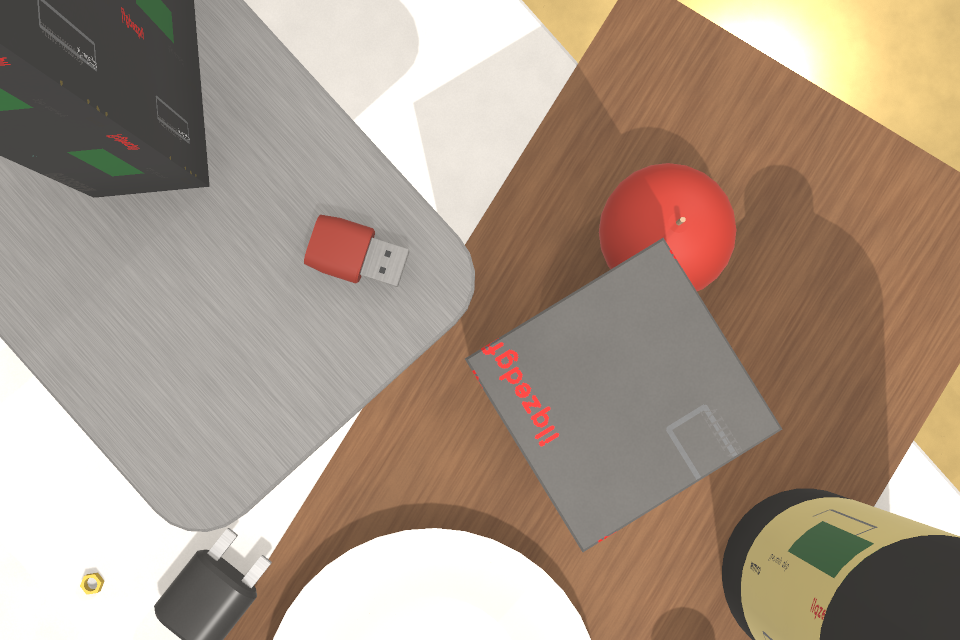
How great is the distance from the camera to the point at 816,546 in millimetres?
433

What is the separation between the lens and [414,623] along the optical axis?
1.759 feet

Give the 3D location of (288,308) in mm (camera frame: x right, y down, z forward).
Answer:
(-60, -4, 327)

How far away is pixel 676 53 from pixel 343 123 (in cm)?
28.0

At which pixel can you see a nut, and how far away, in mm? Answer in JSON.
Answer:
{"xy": [87, 587], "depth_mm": 540}

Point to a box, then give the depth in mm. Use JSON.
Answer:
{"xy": [623, 394], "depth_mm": 336}

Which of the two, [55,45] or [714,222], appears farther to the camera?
[714,222]

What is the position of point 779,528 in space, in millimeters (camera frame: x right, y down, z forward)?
(138, 96, 485)

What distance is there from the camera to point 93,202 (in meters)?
0.33

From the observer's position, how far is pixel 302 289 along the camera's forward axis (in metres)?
0.33

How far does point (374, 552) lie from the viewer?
1.721ft

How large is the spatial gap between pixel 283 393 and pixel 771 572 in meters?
0.25

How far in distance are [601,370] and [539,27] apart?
278 millimetres

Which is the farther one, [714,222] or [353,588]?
[353,588]

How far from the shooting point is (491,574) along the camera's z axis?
52.8cm

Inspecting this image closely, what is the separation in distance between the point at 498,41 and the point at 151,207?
0.28 metres

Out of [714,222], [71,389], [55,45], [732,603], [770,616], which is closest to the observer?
[55,45]

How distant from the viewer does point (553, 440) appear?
13.19 inches

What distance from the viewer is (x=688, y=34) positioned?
555 millimetres
